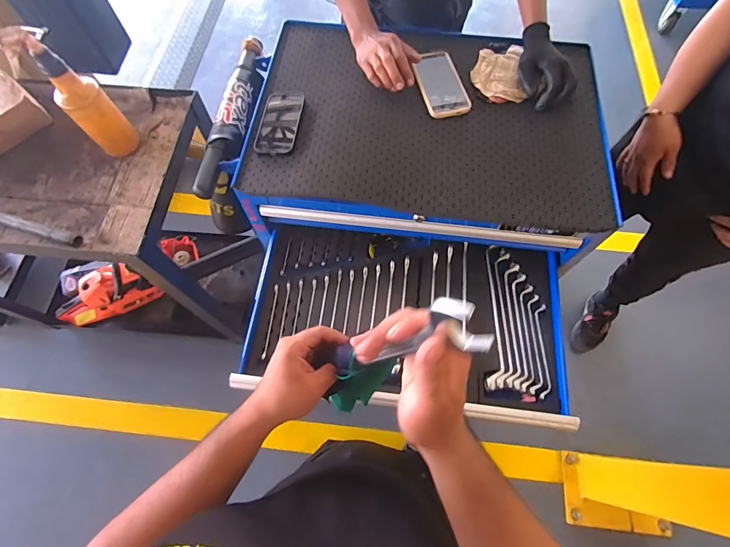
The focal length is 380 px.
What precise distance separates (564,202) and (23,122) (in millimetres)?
1201

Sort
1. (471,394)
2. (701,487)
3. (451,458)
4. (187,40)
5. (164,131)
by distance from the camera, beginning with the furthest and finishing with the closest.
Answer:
(187,40)
(701,487)
(164,131)
(471,394)
(451,458)

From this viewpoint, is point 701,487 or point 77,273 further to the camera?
point 77,273

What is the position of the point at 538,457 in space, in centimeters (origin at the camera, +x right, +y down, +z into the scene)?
(61.4, 65.2, 134.7)

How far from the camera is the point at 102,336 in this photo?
154.2 centimetres

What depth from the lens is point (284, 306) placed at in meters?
0.758

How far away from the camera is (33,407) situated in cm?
145.3

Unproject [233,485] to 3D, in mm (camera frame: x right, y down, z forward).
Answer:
(-148, 239, 428)

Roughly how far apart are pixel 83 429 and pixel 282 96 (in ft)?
4.854

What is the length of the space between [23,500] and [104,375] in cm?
47.1

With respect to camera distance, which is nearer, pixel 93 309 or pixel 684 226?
pixel 684 226

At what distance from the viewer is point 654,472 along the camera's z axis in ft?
4.130

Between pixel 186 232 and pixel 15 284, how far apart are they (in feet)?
2.449

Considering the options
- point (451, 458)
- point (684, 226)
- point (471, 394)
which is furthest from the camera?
point (684, 226)

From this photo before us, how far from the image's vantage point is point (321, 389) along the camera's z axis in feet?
1.428

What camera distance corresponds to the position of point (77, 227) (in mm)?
835

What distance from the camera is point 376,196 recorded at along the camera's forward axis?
25.81 inches

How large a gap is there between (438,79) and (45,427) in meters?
1.791

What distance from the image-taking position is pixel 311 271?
78.6 cm

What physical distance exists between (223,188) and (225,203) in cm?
6.9

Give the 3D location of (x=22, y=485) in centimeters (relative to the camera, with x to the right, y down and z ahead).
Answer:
(-124.0, 76.6, 137.5)

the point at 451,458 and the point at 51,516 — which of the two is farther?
the point at 51,516

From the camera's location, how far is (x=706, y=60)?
752 mm
